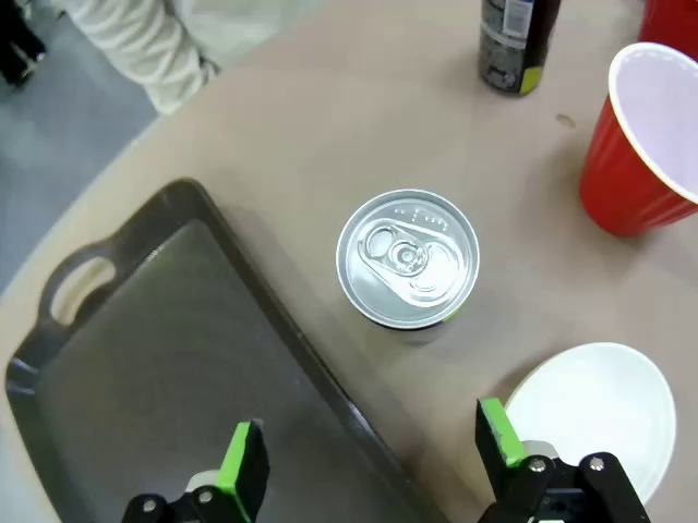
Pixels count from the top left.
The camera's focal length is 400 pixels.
Operator: What's the distance to point x=69, y=78 from the camera position (millimeters)? Tell me briefly.
Robot: Point x=69, y=78 appears at a camera distance of 1363 millimeters.
Operator: From the viewpoint of this shot, is point x=656, y=338 under 400 millimeters away? True or false?
Robot: True.
Operator: Could you figure out which of point x=521, y=26 and point x=143, y=305 is farther away? Tell me briefly.
Robot: Measured from the camera, the farther of point x=521, y=26 and point x=143, y=305 is point x=143, y=305.
Operator: What's the range from the camera to point x=652, y=269 (millimeters)? Tell me briefly.
Robot: The camera is separated from point x=652, y=269 by 225 millimeters.
Operator: Need depth of point x=156, y=165 from the camera. (Unit: millimeters) Tell me briefly.
Robot: Looking through the camera, point x=156, y=165 is about 272 millimeters away.
Operator: In this picture, how far from the camera is point x=419, y=141 (millimeters)? Tell me briefly.
Robot: From the viewpoint of this photo, point x=419, y=141 is 255 millimeters away.
